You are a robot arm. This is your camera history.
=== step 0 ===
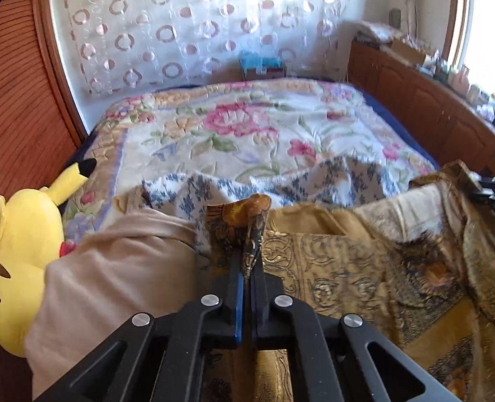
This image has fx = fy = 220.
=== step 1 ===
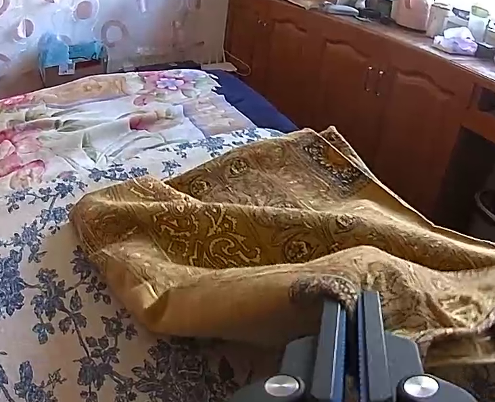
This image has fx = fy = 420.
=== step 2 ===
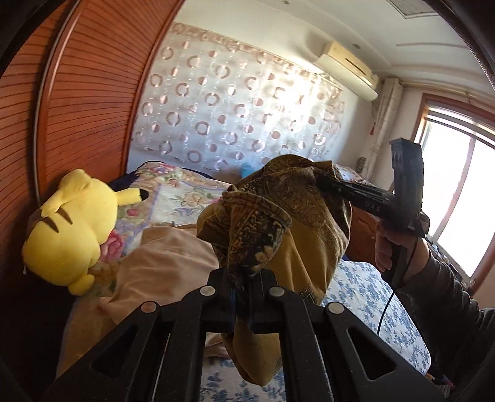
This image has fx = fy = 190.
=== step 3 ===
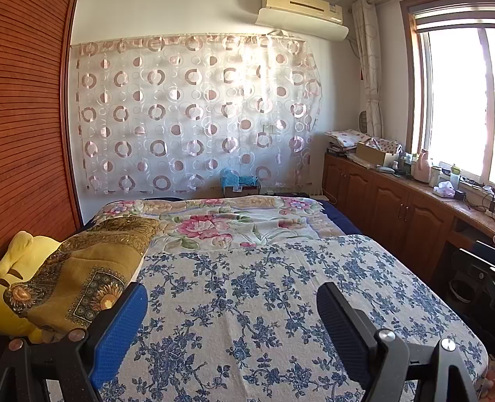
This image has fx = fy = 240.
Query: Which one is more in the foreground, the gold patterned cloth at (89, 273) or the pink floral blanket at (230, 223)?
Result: It looks like the gold patterned cloth is nearer.
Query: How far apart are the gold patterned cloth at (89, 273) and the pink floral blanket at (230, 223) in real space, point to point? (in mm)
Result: Best guess: 942 millimeters.
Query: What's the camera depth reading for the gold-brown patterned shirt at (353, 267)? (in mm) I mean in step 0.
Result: Maybe 153 millimeters.
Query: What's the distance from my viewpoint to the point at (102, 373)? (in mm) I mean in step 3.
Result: I'd say 53 millimeters.
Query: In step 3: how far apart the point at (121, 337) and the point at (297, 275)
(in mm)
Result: They're about 401 millimeters apart.
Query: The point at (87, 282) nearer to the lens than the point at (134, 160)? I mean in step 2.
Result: Yep
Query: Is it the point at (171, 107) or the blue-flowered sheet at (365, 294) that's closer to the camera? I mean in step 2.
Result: Pretty sure it's the blue-flowered sheet at (365, 294).
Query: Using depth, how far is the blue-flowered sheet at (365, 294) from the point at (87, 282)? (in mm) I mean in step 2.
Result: 743 millimeters or so.
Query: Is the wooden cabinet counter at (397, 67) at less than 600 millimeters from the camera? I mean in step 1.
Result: Nope
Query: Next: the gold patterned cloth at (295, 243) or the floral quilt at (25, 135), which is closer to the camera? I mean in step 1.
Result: Looks like the gold patterned cloth.
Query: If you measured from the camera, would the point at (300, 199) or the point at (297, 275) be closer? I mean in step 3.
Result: The nearer one is the point at (297, 275).
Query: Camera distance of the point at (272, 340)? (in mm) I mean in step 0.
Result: Around 65 millimeters.
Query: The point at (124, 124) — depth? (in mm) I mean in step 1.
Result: Looks like 1097 millimeters.
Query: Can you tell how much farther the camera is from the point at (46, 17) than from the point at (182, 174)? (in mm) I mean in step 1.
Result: Roughly 1270 millimeters.
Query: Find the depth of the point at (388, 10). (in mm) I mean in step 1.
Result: Roughly 1651 millimeters.
